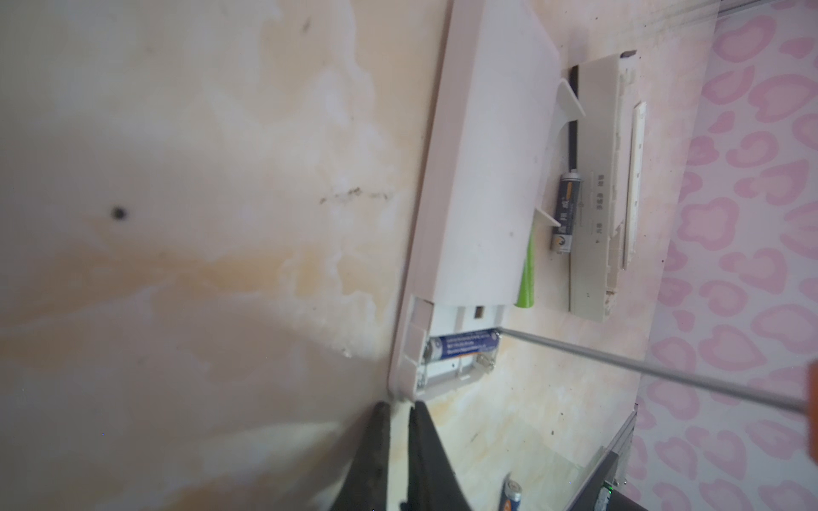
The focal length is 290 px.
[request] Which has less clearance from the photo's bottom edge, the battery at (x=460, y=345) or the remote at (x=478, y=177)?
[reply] the battery
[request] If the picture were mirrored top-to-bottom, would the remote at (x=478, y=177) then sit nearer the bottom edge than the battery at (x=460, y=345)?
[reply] yes
